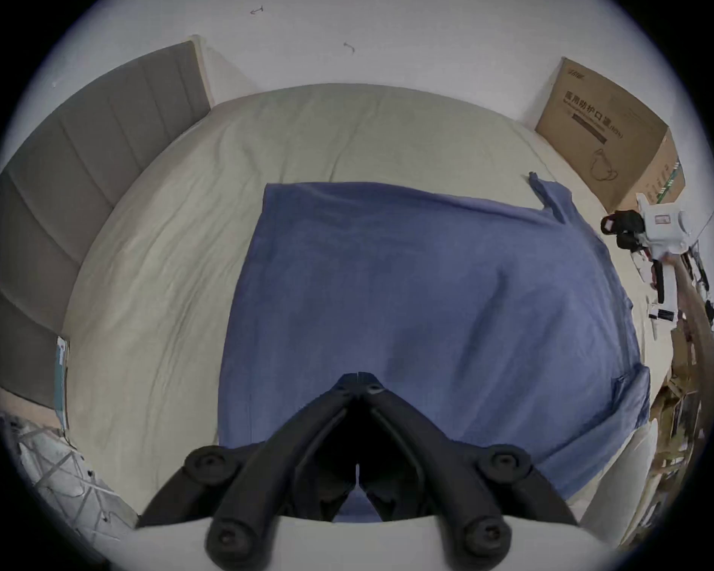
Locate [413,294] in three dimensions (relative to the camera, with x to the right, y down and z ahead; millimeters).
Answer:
(50, 8, 183)

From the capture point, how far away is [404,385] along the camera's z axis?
14.7cm

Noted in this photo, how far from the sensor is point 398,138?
0.32 meters

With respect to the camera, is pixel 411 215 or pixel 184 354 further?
pixel 411 215

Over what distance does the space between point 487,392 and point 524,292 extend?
12.0 centimetres

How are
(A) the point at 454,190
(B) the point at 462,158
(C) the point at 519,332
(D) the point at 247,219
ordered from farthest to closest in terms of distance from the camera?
(B) the point at 462,158, (A) the point at 454,190, (D) the point at 247,219, (C) the point at 519,332

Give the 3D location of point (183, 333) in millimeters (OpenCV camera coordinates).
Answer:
(-161, 45, 154)

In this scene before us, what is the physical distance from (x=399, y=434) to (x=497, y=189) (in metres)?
0.36

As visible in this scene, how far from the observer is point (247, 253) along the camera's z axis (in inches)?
7.67

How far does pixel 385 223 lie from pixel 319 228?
6.9cm

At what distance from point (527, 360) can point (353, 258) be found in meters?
0.20

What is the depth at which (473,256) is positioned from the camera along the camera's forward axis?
0.21 meters

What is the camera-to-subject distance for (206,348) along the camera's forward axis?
0.15 m

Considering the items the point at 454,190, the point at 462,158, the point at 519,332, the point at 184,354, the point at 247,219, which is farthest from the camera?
the point at 462,158

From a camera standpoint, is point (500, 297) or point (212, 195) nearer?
point (500, 297)

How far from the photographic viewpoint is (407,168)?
273 millimetres

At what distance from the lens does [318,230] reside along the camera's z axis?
21.0 centimetres

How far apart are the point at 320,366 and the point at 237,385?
68mm

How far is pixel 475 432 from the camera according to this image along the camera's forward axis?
0.13 metres

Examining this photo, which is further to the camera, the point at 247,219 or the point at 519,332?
the point at 247,219

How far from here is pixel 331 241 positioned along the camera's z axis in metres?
0.20

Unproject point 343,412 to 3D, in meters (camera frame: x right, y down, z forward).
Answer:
(-0.005, 0.052, 0.077)

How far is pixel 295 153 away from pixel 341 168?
3.48 inches
